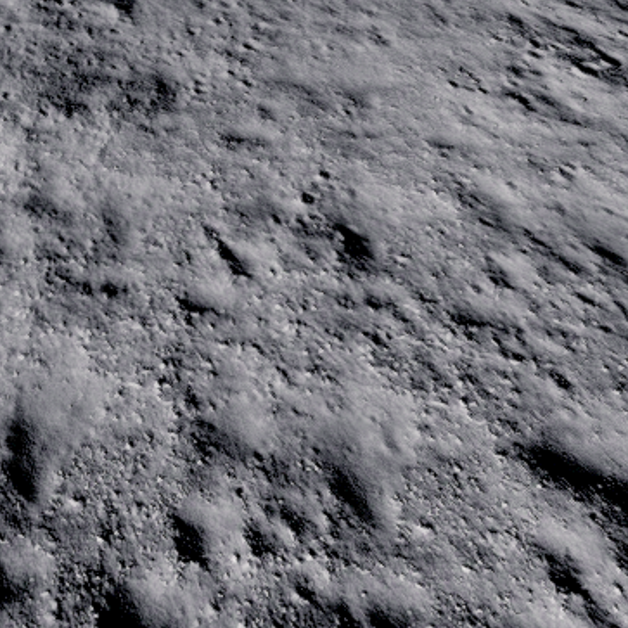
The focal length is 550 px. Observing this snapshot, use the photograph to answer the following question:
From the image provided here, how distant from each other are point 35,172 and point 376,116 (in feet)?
22.4

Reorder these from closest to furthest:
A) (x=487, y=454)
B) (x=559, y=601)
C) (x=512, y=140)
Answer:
(x=559, y=601) < (x=487, y=454) < (x=512, y=140)

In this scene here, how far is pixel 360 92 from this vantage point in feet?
38.2

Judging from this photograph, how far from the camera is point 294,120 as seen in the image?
1108 centimetres

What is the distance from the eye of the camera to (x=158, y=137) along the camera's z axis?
10723 millimetres

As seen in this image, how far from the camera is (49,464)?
7.00 meters

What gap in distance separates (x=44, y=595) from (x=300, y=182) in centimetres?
722

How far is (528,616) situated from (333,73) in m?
10.5

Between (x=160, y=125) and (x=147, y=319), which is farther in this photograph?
(x=160, y=125)

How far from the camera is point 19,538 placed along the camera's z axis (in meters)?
6.51

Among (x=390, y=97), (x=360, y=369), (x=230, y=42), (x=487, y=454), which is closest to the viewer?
(x=487, y=454)

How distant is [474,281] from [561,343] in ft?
4.96

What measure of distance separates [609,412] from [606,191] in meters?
4.49

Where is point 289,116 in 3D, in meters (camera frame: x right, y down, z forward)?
(-0.52, -4.13, 11.14)

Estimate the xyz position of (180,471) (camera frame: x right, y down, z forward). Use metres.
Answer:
(-1.66, 1.91, 6.99)

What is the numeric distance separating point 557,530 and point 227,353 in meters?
4.60

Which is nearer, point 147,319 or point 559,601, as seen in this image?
point 559,601

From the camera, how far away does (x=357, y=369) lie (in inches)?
309

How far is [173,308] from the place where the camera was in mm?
8381

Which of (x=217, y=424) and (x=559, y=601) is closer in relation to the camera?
(x=559, y=601)

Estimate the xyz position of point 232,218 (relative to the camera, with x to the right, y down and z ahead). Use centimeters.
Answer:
(-144, -170, 949)

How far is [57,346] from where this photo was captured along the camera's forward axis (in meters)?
7.97

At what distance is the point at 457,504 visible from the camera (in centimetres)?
684
